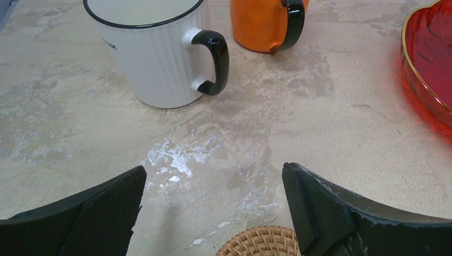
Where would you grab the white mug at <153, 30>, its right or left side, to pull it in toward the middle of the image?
right
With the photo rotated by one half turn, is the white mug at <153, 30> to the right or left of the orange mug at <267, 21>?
right
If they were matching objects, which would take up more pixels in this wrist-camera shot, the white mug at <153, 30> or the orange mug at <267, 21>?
the white mug
